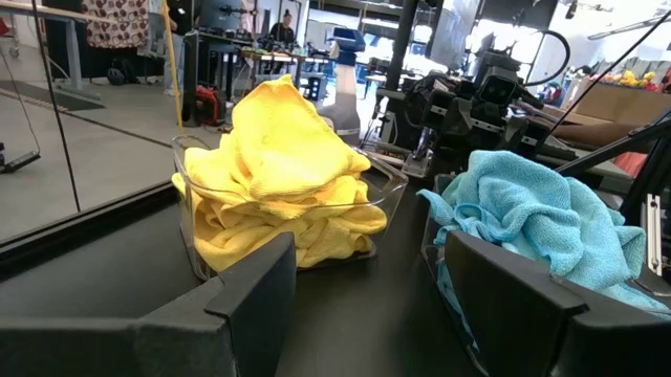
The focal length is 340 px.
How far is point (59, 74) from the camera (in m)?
4.06
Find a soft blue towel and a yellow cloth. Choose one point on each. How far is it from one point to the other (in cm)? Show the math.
Soft blue towel: at (525, 208), depth ≈ 28.5 cm
Yellow cloth: at (278, 184), depth ≈ 29.5 cm
Difference in the image plane ≈ 21.1 cm
Depth difference = 29.5 - 28.5 = 1.0 cm
Straight-line distance = sqrt(difference in the image plane^2 + depth difference^2) = sqrt(21.1^2 + 1.0^2) = 21.1 cm
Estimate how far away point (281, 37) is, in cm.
426.4
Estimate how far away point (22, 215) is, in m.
1.87
